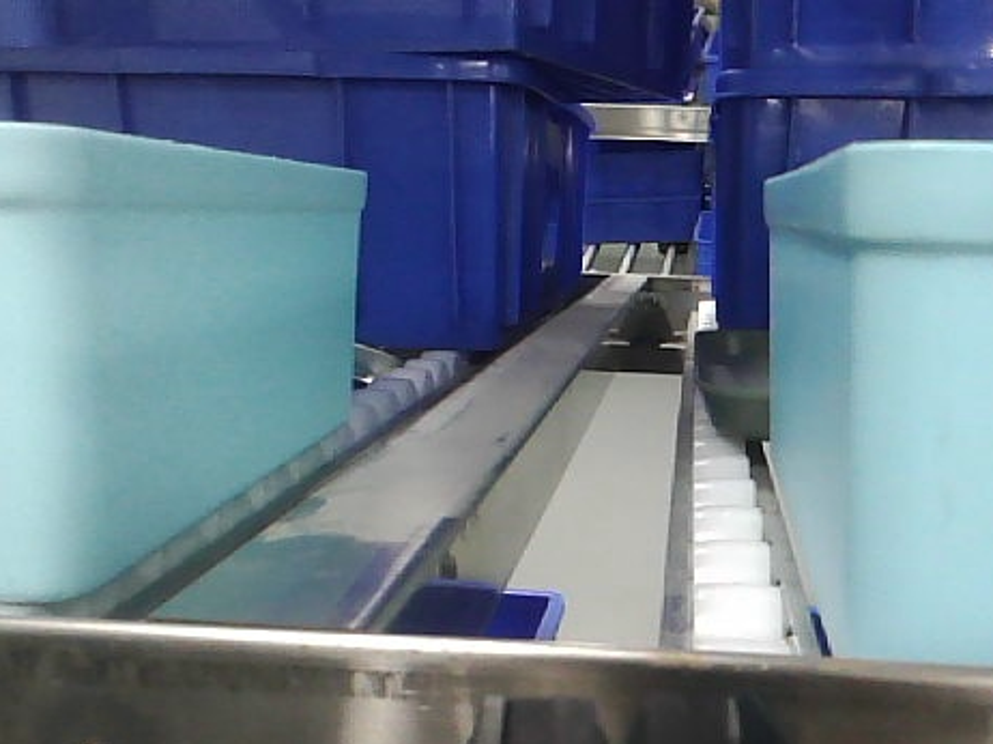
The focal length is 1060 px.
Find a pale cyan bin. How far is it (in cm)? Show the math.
Position in the image: (142, 299)
Endpoints: (145, 140), (145, 553)
Apparent size = 553 - 140 = 413 px
True size ≈ 10.9 cm
Depth = focal length × true size / apparent size = 1060 × 10.9 / 413 = 28.0 cm
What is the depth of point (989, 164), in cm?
20.0
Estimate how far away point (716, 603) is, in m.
0.306
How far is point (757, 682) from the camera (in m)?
0.210
